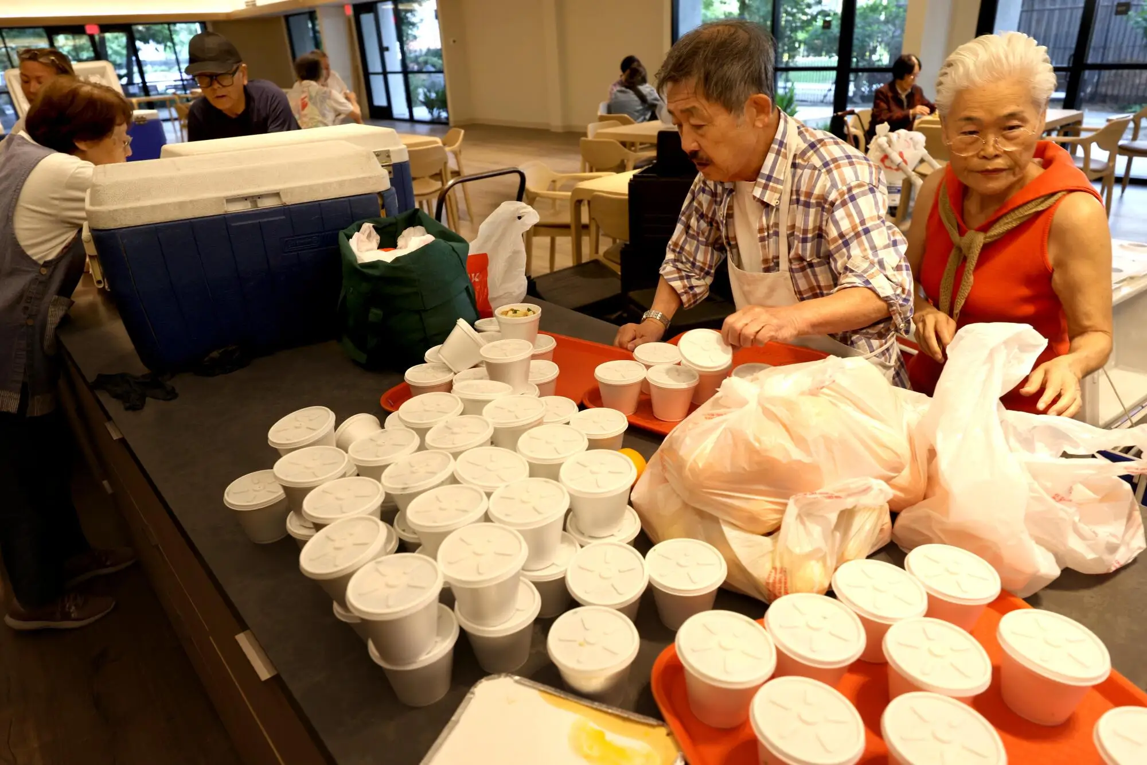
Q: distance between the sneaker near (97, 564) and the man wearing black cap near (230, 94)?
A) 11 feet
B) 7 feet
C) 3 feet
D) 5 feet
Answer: D) 5 feet
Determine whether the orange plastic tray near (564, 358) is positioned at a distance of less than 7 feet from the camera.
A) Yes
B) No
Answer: A) Yes
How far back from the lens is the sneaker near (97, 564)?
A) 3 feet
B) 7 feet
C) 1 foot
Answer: B) 7 feet
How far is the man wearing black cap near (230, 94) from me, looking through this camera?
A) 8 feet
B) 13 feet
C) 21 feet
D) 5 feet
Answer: A) 8 feet
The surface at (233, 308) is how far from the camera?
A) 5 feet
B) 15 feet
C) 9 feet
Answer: A) 5 feet
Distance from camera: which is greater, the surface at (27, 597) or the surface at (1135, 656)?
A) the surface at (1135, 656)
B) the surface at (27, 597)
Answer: B) the surface at (27, 597)
